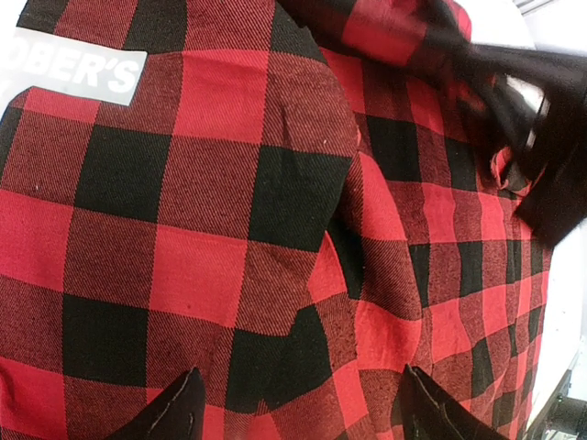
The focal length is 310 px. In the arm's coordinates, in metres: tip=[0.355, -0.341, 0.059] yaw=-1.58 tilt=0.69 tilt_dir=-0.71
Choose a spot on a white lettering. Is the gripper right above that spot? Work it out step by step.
White lettering: pixel (66, 59)
Where the gripper would land: (270, 361)
Offset right in the image ≈ -0.097 m
Offset up in the image ≈ 0.134 m
Image right, in the arm's axes = (cos(yaw), sin(yaw)) = (cos(-1.58), sin(-1.58)) = (-0.009, -1.000)
Image up, in the arm's axes = (-sin(yaw), cos(yaw)) = (1.000, -0.009)
Move = offset right · image right + offset up · image up = -0.097 · (-0.009, -1.000) + 0.134 · (1.000, -0.009) = (0.135, 0.096) m
New position = tip + move = (0.355, -0.341) + (0.135, 0.096) = (0.490, -0.245) m
Distance to move = √(0.135² + 0.096²) = 0.166 m
Lined up (within 0.02 m)? 0.166 ≥ 0.02, so no
